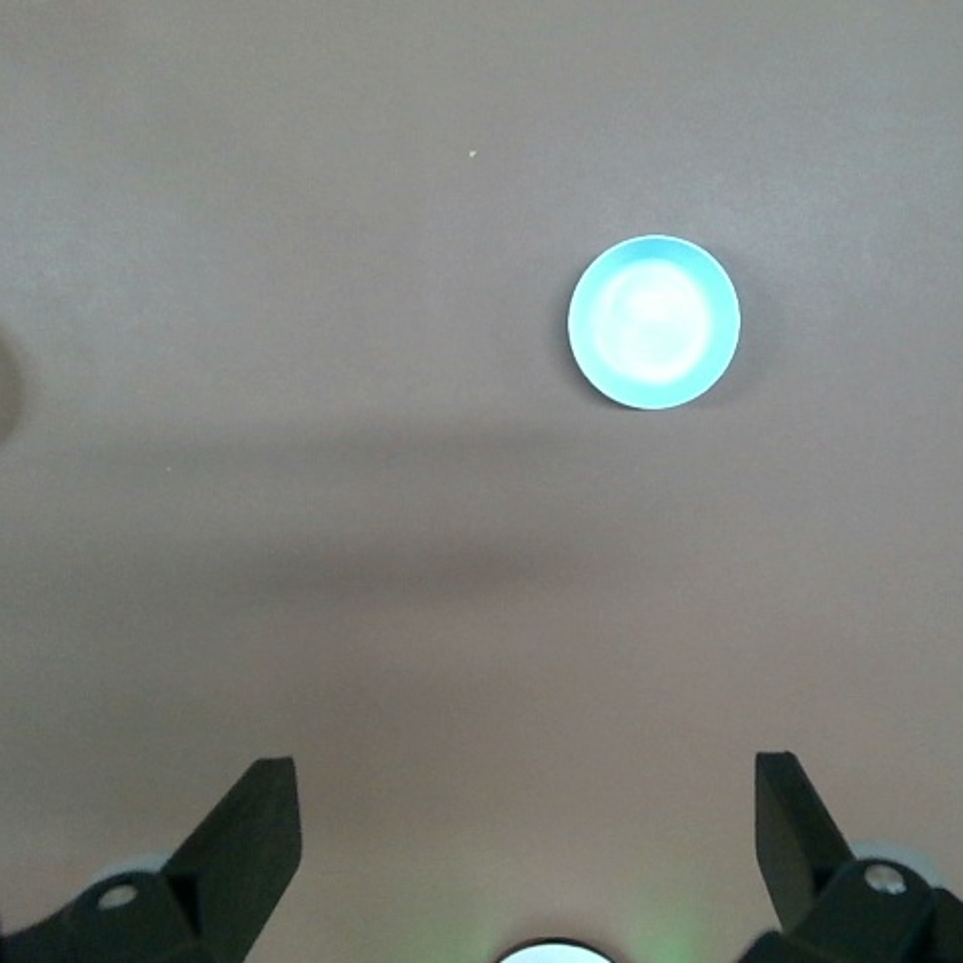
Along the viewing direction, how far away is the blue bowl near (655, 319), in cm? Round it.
around 58 centimetres
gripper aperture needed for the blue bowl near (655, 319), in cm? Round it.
around 12 centimetres
